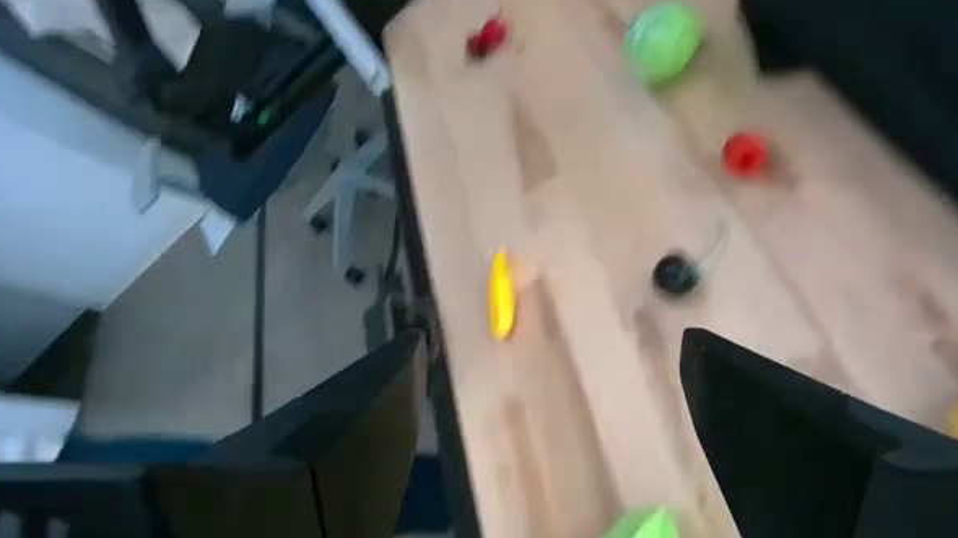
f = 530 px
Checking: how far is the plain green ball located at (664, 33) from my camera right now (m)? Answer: 0.333 m.
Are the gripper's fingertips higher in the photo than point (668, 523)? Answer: Yes.
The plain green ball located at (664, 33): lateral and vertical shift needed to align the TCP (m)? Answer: 0.087 m right, then 0.074 m up.
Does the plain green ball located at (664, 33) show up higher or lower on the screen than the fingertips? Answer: Higher.
